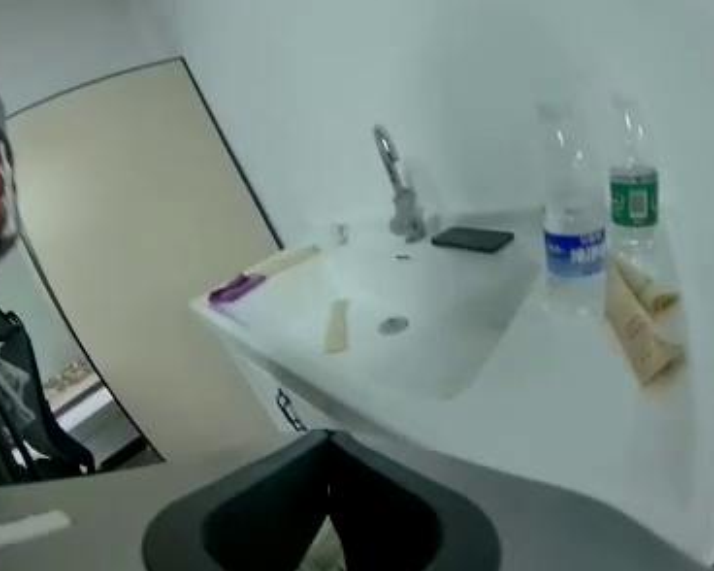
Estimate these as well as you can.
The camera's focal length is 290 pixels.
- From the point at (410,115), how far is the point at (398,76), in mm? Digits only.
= 84
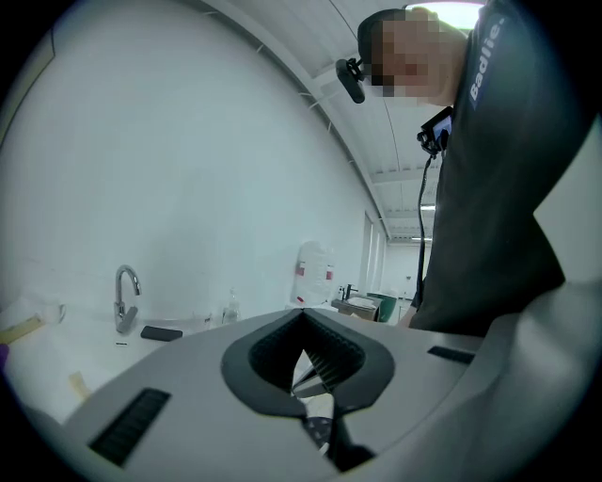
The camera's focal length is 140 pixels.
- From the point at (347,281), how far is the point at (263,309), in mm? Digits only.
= 1438
